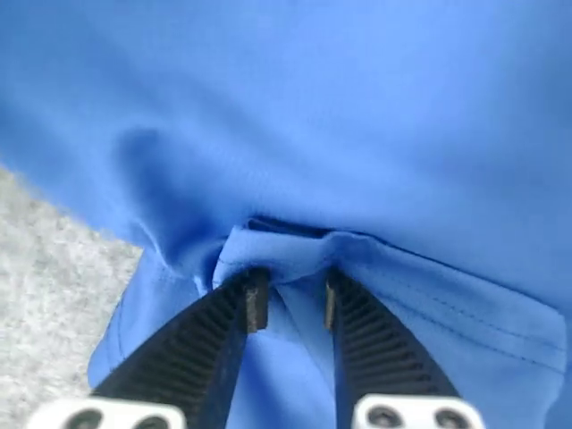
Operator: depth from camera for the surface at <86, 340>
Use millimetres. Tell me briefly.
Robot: Close to 144mm.
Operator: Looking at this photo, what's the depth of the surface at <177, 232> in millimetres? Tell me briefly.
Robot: Depth: 125mm.
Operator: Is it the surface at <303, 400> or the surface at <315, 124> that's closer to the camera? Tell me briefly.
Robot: the surface at <315, 124>
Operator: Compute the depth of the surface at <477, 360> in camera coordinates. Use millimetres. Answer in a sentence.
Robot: The depth is 131mm.
